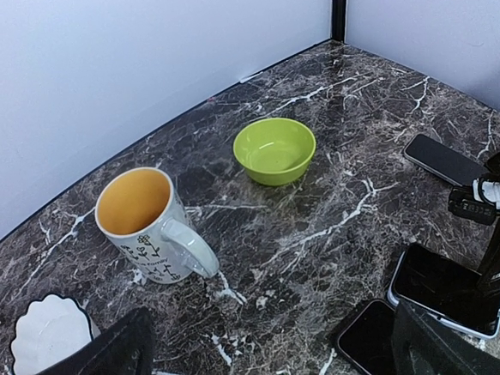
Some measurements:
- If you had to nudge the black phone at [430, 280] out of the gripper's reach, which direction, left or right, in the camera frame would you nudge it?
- right
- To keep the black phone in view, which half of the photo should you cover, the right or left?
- left
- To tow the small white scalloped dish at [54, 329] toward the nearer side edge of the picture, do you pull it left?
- yes
